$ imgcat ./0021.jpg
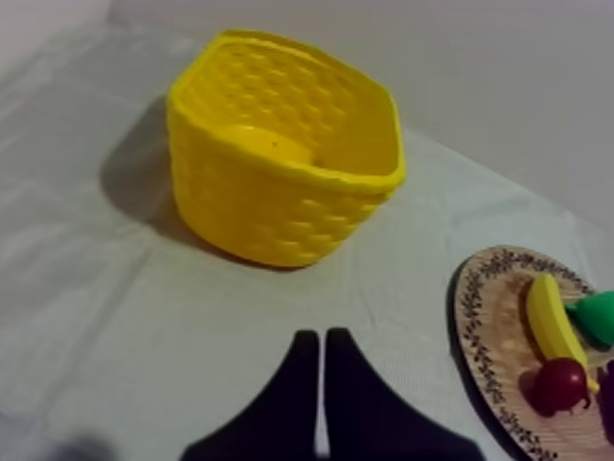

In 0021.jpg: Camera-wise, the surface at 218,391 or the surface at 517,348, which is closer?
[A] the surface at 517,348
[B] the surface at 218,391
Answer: [B] the surface at 218,391
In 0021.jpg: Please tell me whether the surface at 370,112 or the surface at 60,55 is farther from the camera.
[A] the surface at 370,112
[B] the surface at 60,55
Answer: [B] the surface at 60,55
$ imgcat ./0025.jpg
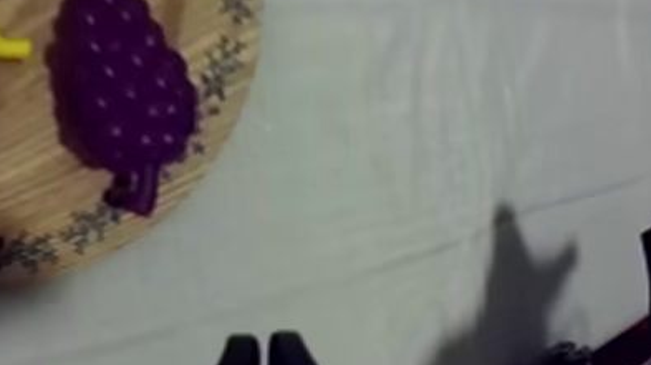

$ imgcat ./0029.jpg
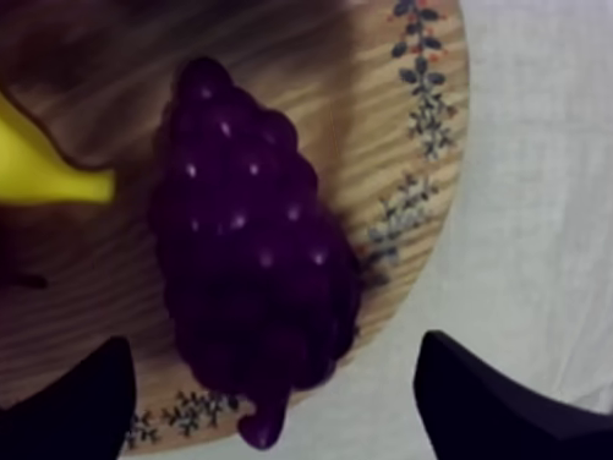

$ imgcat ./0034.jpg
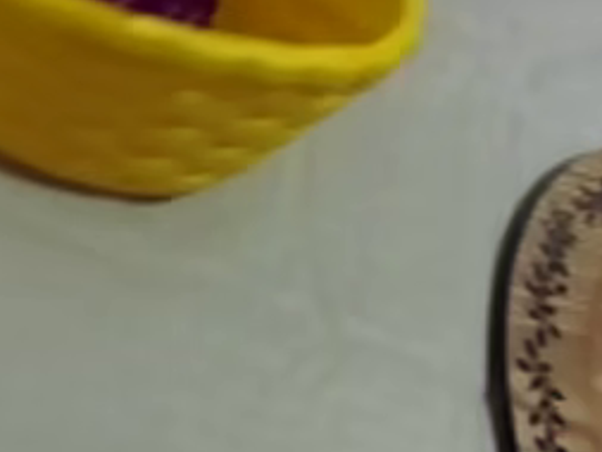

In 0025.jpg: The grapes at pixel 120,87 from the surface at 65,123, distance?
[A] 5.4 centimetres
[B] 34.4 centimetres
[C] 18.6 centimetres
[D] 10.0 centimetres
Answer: [A] 5.4 centimetres
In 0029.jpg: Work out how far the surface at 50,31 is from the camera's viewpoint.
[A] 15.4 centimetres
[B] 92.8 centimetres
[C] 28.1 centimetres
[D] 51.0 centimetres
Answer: [A] 15.4 centimetres
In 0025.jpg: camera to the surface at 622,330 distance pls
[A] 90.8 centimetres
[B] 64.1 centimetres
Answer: [B] 64.1 centimetres
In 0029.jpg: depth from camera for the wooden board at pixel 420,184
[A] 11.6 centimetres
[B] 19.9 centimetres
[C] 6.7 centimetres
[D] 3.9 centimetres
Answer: [B] 19.9 centimetres
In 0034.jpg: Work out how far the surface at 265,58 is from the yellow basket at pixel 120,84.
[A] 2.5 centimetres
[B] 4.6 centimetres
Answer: [B] 4.6 centimetres
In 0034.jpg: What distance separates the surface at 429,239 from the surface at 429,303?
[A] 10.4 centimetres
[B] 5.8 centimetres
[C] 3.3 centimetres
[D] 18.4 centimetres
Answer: [C] 3.3 centimetres
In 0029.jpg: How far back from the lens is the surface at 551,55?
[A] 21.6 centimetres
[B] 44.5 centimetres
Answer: [A] 21.6 centimetres
